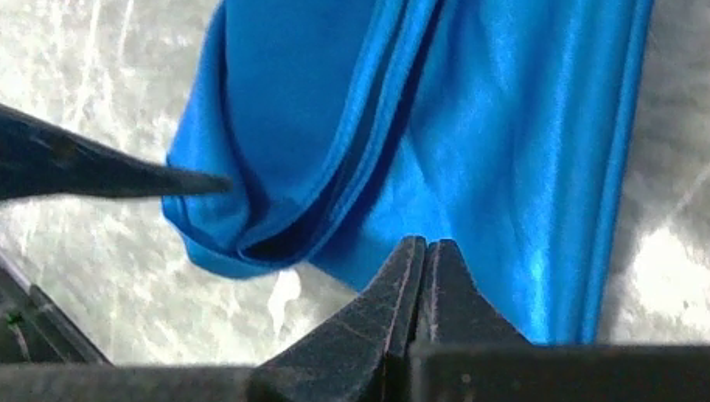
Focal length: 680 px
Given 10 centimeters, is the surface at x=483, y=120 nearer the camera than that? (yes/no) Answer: No.
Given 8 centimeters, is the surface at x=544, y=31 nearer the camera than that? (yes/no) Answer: No.
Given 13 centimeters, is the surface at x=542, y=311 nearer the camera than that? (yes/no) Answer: No.
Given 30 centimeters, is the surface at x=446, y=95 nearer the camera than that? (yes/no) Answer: Yes.
